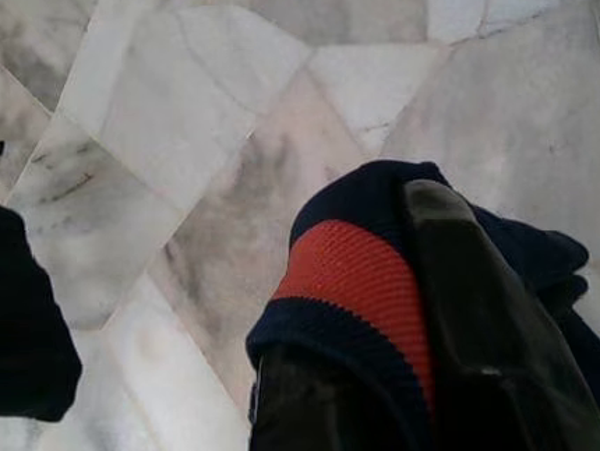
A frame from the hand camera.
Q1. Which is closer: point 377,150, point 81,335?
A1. point 377,150

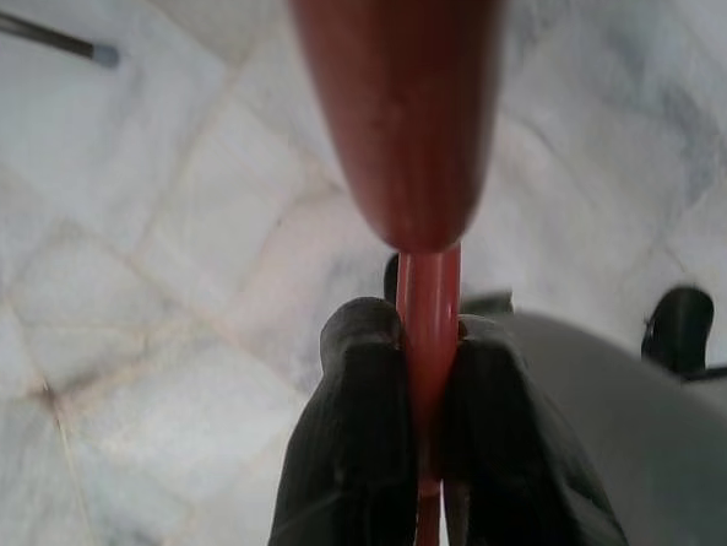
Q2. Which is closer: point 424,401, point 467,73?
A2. point 424,401

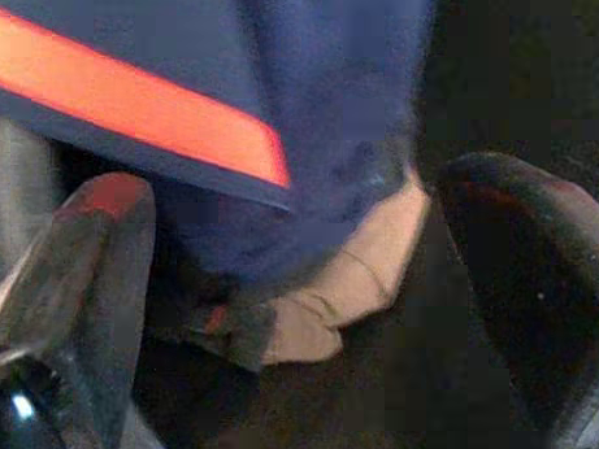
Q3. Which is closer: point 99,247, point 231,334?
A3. point 99,247

